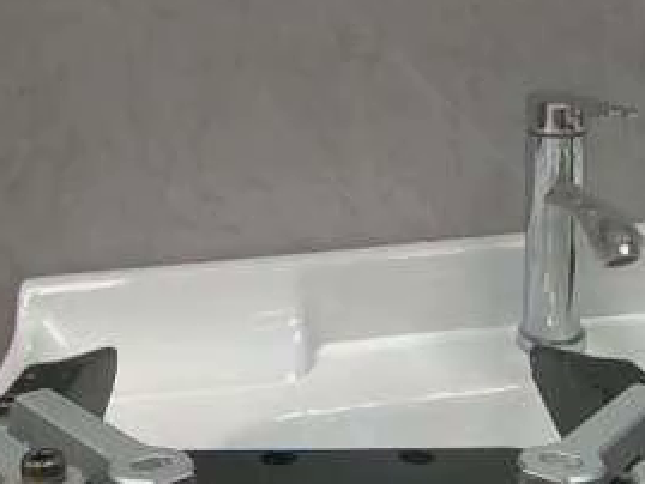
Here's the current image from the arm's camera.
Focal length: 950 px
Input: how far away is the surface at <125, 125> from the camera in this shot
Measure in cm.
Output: Roughly 70.3 centimeters from the viewpoint.
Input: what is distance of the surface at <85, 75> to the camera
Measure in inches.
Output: Roughly 27.1 inches.
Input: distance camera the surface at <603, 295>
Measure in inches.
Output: I'd say 29.8 inches.
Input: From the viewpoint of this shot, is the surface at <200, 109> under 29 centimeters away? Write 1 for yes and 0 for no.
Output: 0
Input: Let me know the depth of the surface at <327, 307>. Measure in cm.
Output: About 73.1 centimeters from the camera.
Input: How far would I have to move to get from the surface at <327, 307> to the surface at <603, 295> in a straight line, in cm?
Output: ~21.7 centimeters
